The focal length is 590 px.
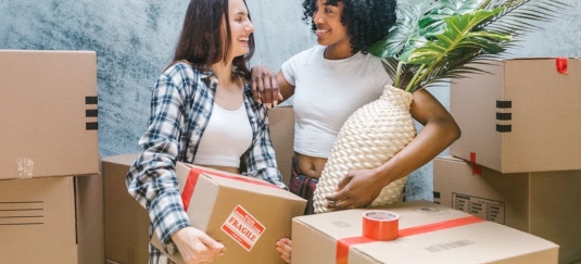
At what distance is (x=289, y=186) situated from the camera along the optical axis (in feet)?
6.86

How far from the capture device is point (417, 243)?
1258 millimetres

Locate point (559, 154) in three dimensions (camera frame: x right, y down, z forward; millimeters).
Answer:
(820, 69, 1792)

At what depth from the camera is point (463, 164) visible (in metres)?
2.11

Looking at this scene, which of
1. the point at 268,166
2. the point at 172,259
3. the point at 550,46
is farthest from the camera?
the point at 550,46

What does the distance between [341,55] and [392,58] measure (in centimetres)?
20

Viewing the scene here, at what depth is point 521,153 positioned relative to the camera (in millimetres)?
1767

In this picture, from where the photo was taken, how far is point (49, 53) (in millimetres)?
1740

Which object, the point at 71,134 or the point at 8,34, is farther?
the point at 8,34

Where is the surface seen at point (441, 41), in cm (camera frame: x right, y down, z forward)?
(41, -25, 162)

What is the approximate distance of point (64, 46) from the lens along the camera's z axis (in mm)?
2598

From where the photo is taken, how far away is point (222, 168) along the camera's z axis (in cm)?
181

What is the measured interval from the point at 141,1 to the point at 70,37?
0.35 metres

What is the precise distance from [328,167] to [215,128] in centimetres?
36

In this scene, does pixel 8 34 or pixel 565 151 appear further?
pixel 8 34

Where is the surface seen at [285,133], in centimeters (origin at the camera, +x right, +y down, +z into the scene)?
(-2, 0, 235)

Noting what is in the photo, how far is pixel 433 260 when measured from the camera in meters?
1.15

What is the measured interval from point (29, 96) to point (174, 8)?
0.98m

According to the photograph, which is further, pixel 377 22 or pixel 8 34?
pixel 8 34

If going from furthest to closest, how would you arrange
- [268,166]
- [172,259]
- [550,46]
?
[550,46]
[268,166]
[172,259]

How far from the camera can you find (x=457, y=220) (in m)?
1.45

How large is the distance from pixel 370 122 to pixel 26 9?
1.71m

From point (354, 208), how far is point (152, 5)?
143cm
